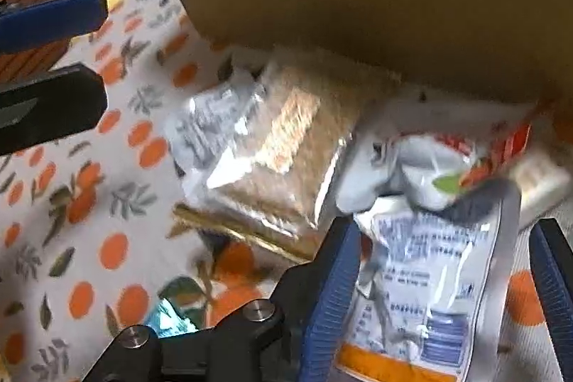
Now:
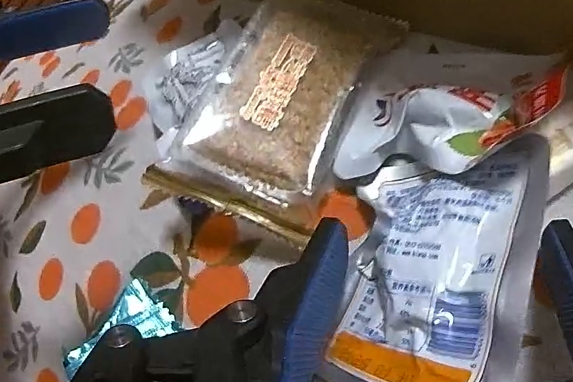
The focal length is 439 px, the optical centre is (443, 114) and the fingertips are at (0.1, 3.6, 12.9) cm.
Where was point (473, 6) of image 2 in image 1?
[457, 60]
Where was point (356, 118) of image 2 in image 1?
[355, 161]
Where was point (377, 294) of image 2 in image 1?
[375, 311]
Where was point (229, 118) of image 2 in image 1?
[247, 162]
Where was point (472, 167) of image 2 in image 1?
[453, 205]
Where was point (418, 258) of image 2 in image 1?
[411, 285]
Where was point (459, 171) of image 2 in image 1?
[442, 207]
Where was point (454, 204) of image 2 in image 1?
[440, 239]
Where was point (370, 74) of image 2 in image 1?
[367, 122]
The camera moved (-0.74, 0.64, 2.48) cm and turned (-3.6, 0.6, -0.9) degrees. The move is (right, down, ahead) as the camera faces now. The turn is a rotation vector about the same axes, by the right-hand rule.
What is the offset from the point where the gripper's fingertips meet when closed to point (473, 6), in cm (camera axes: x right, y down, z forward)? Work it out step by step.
In image 1: (457, 60)
Lens distortion: too large to triangulate
Estimated depth ≈ 16.5 cm
Right of the camera ≈ 1.2 cm
Down from the camera ≈ -4.2 cm
From the fingertips = (right, down, depth) - fingertips = (1.2, -4.2, 16.5) - (0.1, 3.6, 12.9) = (1.1, -7.8, 3.6) cm
If I closed now, would that point be between the fingertips? no
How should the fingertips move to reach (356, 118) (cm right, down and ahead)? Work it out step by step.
In image 1: (355, 161)
Lens distortion: too large to triangulate
Estimated depth ≈ 15.6 cm
Right of the camera = (x - centre x) · depth / focal length = (356 - 443) · 15.6 / 439 = -3.1 cm
Down from the camera = (y - centre y) · depth / focal length = (118 - 114) · 15.6 / 439 = 0.1 cm
From the fingertips = (right, down, depth) - fingertips = (-3.1, 0.1, 15.6) - (0.1, 3.6, 12.9) = (-3.2, -3.5, 2.7) cm
If I closed now, would that point be between the fingertips? no
